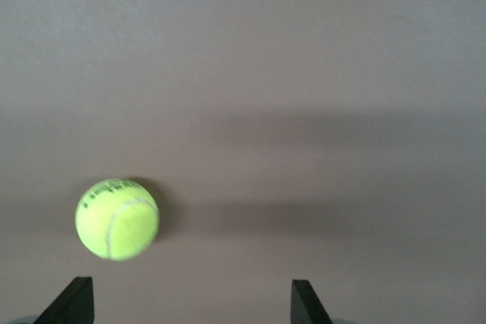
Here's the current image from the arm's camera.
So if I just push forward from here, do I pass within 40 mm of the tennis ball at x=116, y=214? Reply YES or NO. NO.
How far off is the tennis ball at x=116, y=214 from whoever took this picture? It's roughly 279 mm from the lens.
